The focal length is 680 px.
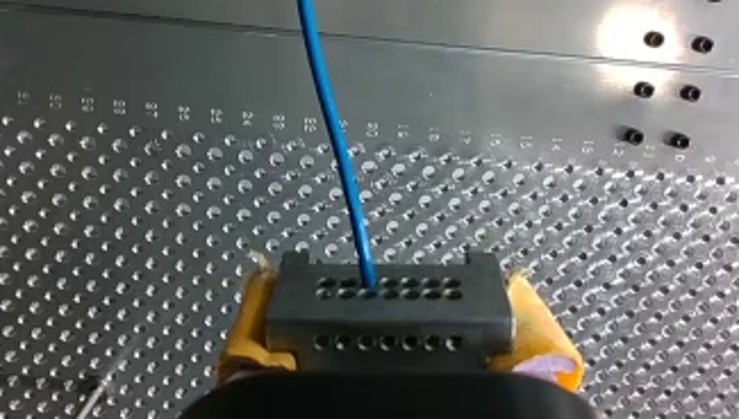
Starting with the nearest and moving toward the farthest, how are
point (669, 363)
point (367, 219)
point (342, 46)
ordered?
1. point (342, 46)
2. point (367, 219)
3. point (669, 363)

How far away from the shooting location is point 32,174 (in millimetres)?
450

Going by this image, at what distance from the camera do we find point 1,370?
499 millimetres

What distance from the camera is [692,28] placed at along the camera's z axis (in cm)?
41.8

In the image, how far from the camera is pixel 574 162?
1.461ft

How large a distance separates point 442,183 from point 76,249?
25.0cm

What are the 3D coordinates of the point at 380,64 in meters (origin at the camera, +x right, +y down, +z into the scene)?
(0.007, -0.090, 0.426)

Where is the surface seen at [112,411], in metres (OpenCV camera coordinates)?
(-0.188, 0.148, 0.507)

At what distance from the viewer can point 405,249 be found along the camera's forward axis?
0.465 m

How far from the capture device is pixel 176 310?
482 millimetres

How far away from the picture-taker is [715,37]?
419mm

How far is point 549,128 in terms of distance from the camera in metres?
0.438

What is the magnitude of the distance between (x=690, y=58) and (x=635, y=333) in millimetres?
192

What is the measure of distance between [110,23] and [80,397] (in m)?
0.268

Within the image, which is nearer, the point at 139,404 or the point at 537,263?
the point at 537,263

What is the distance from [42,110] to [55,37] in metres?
0.047

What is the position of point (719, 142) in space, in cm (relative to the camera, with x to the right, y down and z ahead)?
(22.6, -4.3, 44.0)

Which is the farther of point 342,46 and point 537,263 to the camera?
point 537,263

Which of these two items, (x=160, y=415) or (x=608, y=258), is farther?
(x=160, y=415)

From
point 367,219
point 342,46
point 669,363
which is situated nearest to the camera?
point 342,46

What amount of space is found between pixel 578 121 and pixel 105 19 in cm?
30.1

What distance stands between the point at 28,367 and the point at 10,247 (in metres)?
0.093

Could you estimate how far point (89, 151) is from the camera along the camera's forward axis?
446 mm
